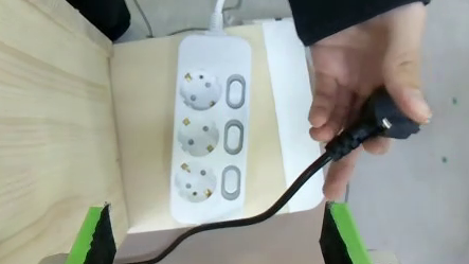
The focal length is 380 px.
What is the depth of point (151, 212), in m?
0.38
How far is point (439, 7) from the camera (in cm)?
137.8
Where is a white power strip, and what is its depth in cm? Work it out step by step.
Position in the image: (209, 173)
Opposite edges: (205, 222), (216, 33)
Apparent span = sqrt((216 - 205)^2 + (222 - 33)^2) = 189 px
Actual span: about 17.5 cm
Depth = focal length * actual span / apparent span = 380 * 17.5 / 189 = 35.2 cm
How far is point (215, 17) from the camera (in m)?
0.37
